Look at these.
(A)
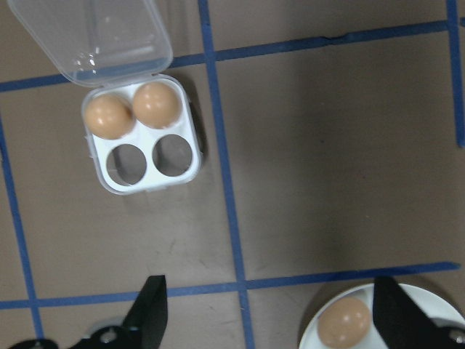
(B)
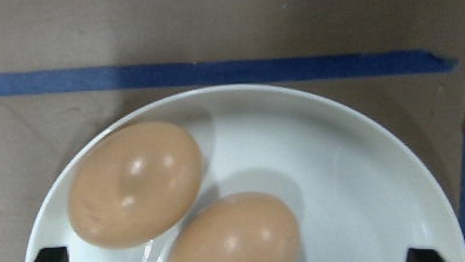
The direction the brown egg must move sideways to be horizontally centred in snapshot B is right.
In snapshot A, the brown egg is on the left.
